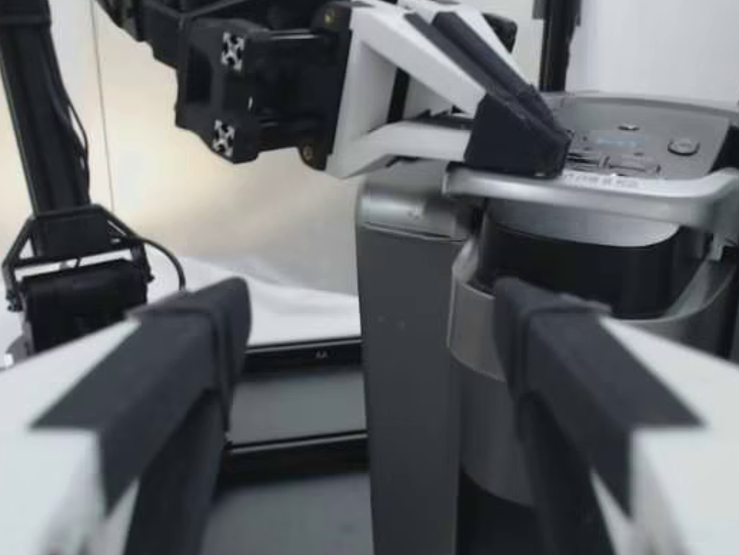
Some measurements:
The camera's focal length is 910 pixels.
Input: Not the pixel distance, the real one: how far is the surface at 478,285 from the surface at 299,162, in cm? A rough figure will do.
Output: 63 cm
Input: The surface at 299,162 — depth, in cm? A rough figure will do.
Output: 95 cm
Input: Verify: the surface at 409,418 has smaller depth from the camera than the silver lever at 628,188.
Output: nope
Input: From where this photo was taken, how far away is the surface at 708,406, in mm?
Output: 75 mm
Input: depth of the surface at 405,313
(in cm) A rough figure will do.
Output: 43 cm
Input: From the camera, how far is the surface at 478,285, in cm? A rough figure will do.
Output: 35 cm
